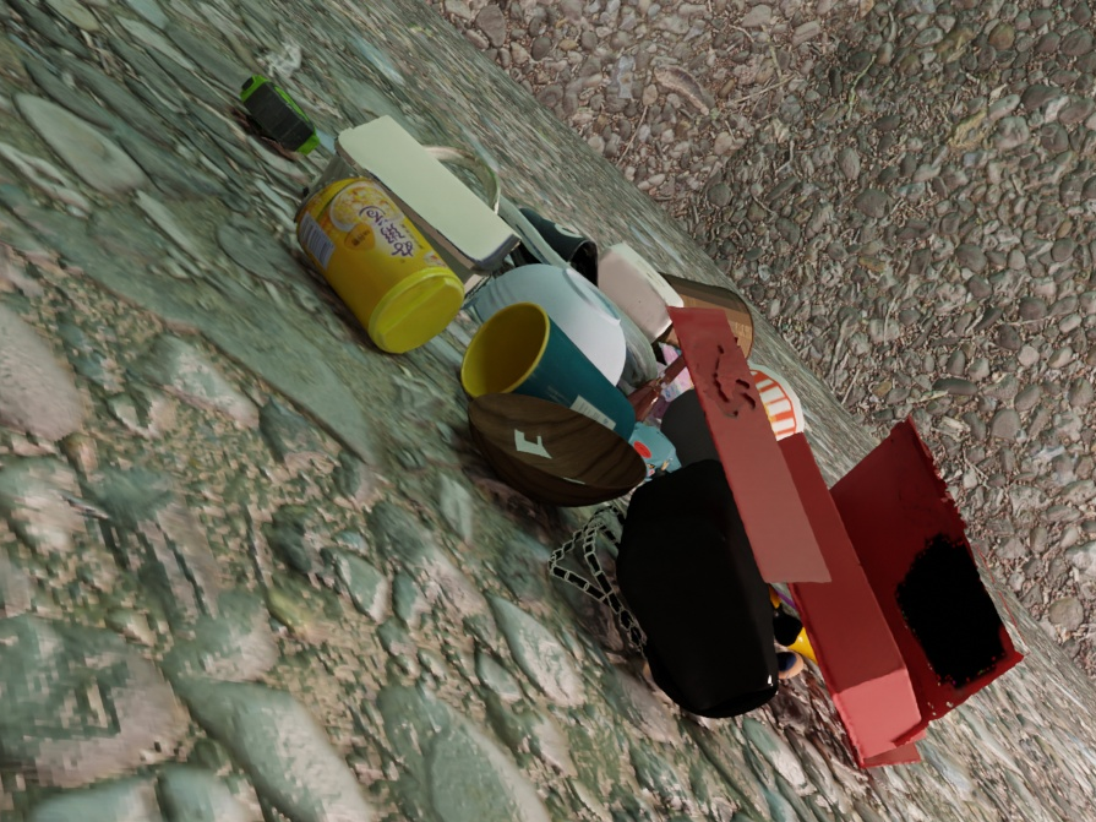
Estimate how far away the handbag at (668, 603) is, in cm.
68.3
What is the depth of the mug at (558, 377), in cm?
81.0
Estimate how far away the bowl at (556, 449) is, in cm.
71.0
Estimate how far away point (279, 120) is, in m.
0.851
